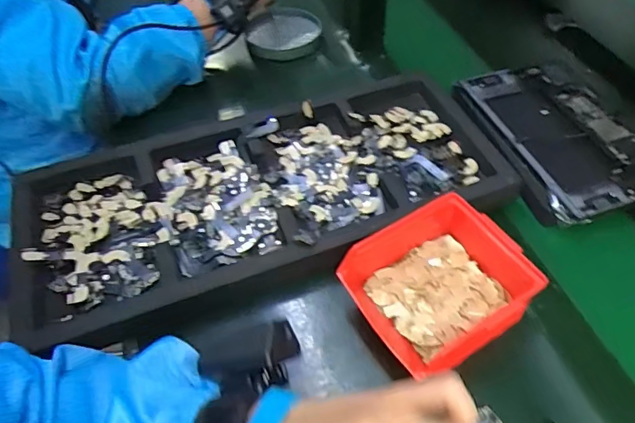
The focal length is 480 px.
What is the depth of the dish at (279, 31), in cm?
73.9
